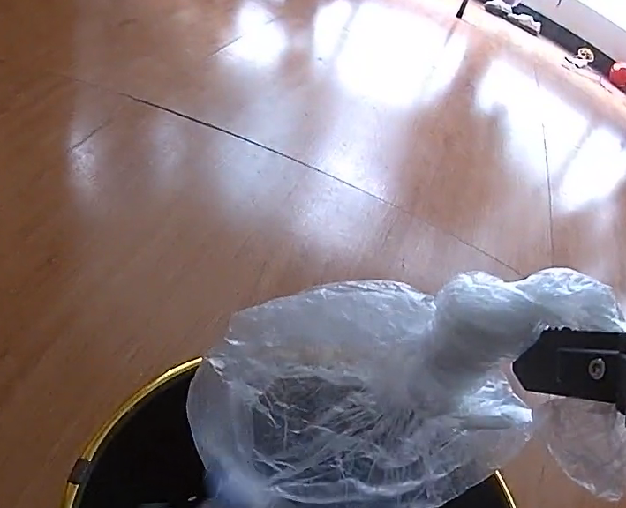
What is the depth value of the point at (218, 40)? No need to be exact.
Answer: The camera is 1227 mm from the point at (218, 40).
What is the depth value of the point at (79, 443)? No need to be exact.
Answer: The camera is 466 mm from the point at (79, 443).
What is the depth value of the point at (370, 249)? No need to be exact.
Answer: The camera is 807 mm from the point at (370, 249).
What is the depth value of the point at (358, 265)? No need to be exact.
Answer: The camera is 771 mm from the point at (358, 265).
